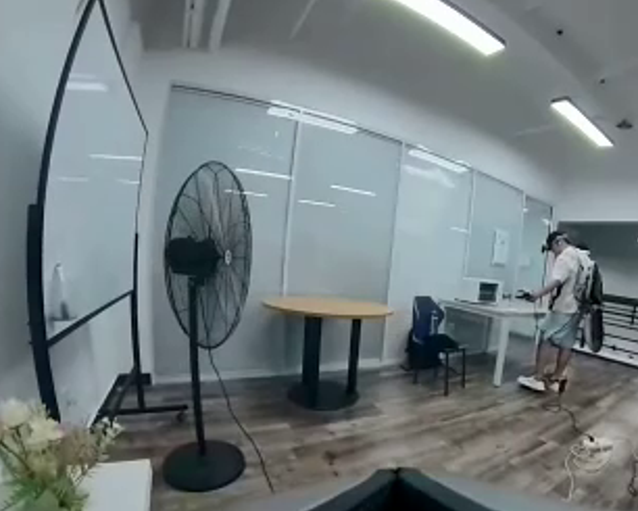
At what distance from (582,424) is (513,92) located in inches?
156.12

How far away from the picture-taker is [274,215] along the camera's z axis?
9.168 feet

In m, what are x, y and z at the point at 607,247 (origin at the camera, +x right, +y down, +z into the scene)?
(4.884, -0.368, 4.030)

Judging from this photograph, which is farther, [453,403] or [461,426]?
[453,403]

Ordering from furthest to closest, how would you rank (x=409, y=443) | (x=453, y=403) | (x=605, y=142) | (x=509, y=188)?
(x=509, y=188)
(x=605, y=142)
(x=453, y=403)
(x=409, y=443)

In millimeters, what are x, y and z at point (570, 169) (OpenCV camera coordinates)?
(4016, -1618, 4170)

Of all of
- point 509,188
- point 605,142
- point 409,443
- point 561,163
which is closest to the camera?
point 409,443

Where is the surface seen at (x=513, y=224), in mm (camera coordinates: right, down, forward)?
(2712, -539, 3929)

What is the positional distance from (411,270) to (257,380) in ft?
6.336

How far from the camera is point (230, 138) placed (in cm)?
265.8

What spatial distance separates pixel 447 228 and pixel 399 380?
6.087 feet

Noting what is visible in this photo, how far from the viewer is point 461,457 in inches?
55.86

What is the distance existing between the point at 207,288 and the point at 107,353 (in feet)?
4.094

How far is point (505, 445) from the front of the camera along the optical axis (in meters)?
1.500

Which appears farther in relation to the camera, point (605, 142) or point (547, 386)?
point (605, 142)

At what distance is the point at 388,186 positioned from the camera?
3.186 metres

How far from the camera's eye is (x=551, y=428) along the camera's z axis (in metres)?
1.625

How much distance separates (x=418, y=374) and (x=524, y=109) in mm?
3876

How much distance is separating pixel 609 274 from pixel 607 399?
124.30 inches

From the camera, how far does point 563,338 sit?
2272mm

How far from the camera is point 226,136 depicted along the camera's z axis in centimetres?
264.9

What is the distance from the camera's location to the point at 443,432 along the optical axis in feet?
5.652
